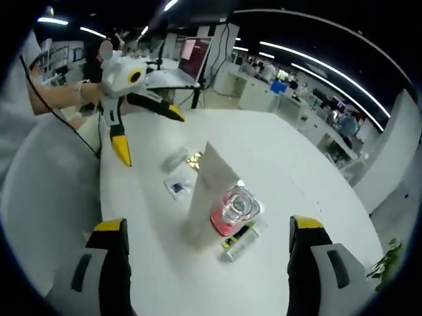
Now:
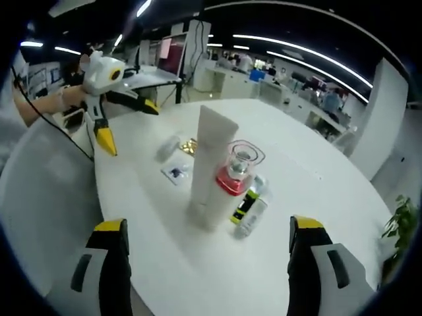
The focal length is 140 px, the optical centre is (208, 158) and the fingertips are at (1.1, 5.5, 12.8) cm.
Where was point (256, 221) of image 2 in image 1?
[244, 249]
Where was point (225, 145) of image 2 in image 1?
[223, 191]
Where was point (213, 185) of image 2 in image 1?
[207, 222]
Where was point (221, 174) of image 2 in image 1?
[215, 215]
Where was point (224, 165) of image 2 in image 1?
[219, 207]
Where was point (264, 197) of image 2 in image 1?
[257, 227]
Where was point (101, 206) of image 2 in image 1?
[102, 207]
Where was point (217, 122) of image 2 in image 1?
[219, 165]
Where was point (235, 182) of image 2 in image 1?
[226, 226]
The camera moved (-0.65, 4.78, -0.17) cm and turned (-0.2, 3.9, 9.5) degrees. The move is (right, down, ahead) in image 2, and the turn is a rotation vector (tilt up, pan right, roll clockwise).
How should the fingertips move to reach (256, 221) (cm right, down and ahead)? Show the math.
Same point in image 1: (244, 249)
Lens distortion: too large to triangulate
Estimated depth ≈ 22.5 cm
Right of the camera ≈ 8.6 cm
Down from the camera ≈ 11.3 cm
Offset = (right, down, depth) − fingertips = (8.6, 11.3, 22.5) − (1.1, 5.5, 12.8) = (7.5, 5.8, 9.7) cm
Is that point where the fingertips would close? no
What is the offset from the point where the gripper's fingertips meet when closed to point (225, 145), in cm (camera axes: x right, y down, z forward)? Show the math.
Same point in image 1: (223, 191)
Lens distortion: small
Without the rotation = (223, 191) rotated by (0.2, -3.9, -9.5) degrees = (219, 188)
Disparity in y = 188 − 145 = 43 px
Pixels from centre = 188 − 158 = 30 px
Depth = (focal length × move down − pixels from centre × move ahead) ÷ disparity = (140 × 4.78 − 30 × (-0.17)) ÷ 43 = (669.2 − (-5.1)) ÷ 43 = 674.3 ÷ 43 = 15.7 cm
Right of the camera = (x − centre x) × depth ÷ focal length = (225 − 208) × 15.7 ÷ 140 = 1.9 cm
Down from the camera = (y − centre y) × depth ÷ focal length = (145 − 158) × 15.7 ÷ 140 = -1.5 cm
Offset = (right, down, depth) − fingertips = (1.9, -1.5, 15.7) − (1.1, 5.5, 12.8) = (0.8, -7.0, 2.9) cm
Is that point where the fingertips would close? no
